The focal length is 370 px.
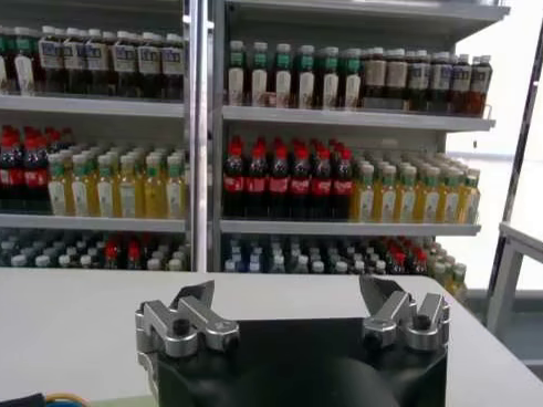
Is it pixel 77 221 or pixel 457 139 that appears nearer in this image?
pixel 77 221

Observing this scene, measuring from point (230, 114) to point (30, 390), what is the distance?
878 mm

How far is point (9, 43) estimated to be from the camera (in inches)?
42.96

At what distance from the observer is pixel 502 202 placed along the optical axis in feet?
5.83

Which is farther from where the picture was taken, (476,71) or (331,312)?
(476,71)

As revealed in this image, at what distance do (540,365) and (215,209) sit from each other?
4.125ft

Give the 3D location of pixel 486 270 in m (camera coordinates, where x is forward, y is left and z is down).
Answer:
(1.857, -1.117, 0.348)

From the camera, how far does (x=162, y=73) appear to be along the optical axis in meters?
1.14

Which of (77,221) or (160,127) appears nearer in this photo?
(77,221)

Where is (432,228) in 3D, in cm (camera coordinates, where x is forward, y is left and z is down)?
(121.9, -54.7, 8.4)

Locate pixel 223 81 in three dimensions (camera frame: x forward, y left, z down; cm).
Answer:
(110.2, 14.2, -36.6)

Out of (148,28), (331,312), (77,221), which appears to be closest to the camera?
(331,312)

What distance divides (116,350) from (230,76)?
878 mm

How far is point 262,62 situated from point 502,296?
104.2 centimetres

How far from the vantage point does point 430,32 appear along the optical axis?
1.37 metres

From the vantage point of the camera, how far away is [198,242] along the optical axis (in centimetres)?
108.0

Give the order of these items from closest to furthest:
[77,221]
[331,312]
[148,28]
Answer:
1. [331,312]
2. [77,221]
3. [148,28]

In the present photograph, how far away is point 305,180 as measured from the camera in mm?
1195

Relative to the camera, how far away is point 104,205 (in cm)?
117.1

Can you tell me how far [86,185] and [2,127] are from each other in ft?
1.60

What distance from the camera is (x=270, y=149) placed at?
1.43m

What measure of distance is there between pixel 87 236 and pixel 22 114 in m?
0.52

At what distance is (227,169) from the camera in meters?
1.17
